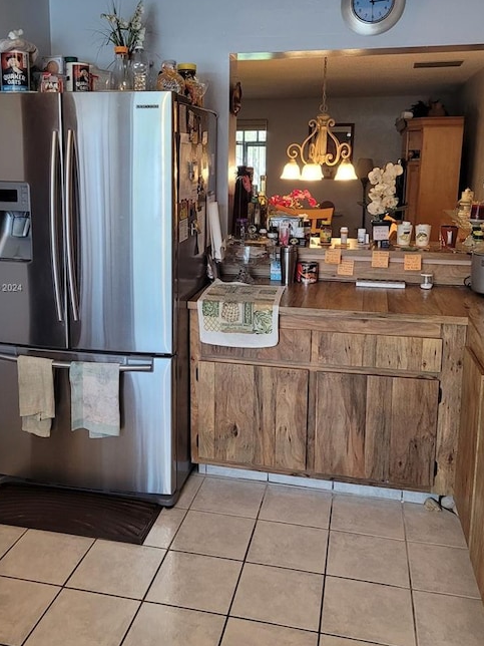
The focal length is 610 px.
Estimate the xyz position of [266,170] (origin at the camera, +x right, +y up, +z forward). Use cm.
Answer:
(34, 215, 846)

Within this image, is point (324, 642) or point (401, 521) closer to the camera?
point (324, 642)

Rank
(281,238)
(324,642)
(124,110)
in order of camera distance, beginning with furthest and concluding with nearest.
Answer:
(281,238) > (124,110) > (324,642)

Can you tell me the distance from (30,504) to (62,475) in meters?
0.18

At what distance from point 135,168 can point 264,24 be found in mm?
1154

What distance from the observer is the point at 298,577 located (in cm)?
229

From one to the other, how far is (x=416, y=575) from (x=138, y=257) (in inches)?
63.0

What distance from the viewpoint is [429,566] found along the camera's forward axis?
237cm

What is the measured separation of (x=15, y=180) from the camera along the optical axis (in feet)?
8.13

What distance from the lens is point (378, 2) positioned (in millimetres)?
2815

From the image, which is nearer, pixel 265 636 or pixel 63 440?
pixel 265 636

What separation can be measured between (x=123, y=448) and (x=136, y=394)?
263 mm

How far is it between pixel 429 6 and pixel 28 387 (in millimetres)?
2525

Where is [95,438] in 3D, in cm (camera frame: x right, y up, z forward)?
(-65, -51, 269)

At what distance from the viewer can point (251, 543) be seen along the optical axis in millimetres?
2476

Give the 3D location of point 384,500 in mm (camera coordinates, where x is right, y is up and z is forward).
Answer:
(634, -789, 2815)

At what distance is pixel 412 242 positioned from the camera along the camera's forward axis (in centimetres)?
329

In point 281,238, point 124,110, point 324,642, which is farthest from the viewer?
point 281,238

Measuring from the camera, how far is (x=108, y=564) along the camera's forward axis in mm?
2323

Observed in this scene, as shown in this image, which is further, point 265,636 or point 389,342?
point 389,342

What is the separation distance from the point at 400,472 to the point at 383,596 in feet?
1.96

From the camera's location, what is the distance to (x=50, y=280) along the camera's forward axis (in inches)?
100

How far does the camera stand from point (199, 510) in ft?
8.86
